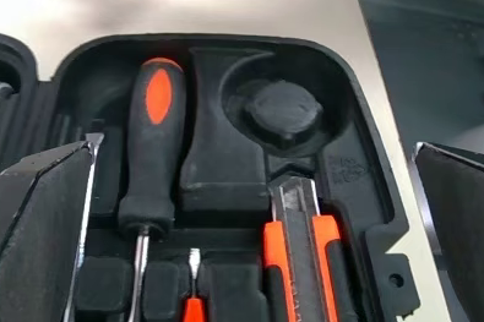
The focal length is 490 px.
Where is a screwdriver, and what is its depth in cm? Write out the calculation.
Location: (156, 124)
Edges: (120, 230), (166, 235)
Apparent size = √((166 − 120)² + (235 − 230)²) = 46 px
True size ≈ 1.8 cm
Depth = focal length × true size ÷ apparent size = 490 × 1.8 ÷ 46 = 19.2 cm
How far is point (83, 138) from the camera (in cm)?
21.1
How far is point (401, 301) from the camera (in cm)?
16.1
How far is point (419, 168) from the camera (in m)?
0.106
